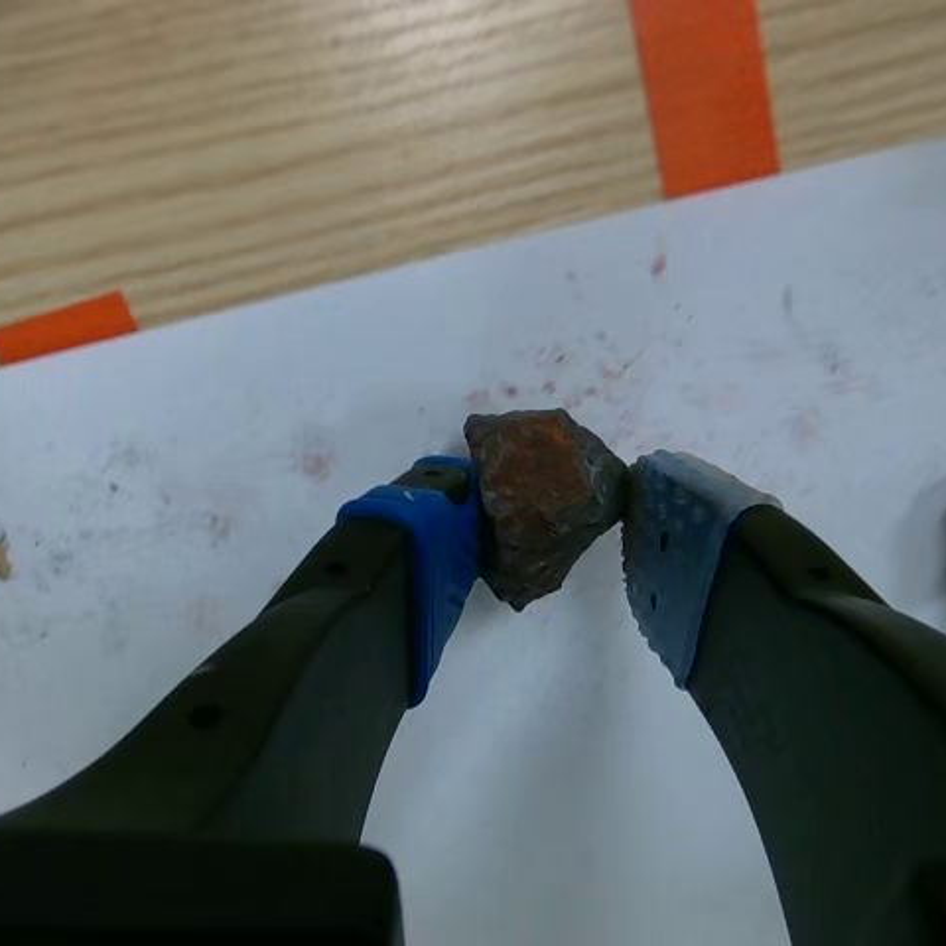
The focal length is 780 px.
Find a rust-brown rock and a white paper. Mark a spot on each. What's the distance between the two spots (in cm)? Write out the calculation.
Rust-brown rock: pixel (529, 497), depth ≈ 12.4 cm
White paper: pixel (140, 513), depth ≈ 11.7 cm
Gap across the image ≈ 5.9 cm
Depth gap = 12.4 − 11.7 = 0.7 cm
Total distance = √(gap across the image² + depth gap²) = √(5.9² + 0.7²) = 5.9 cm
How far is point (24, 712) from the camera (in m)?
0.120
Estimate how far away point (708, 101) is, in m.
0.118
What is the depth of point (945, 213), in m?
0.127
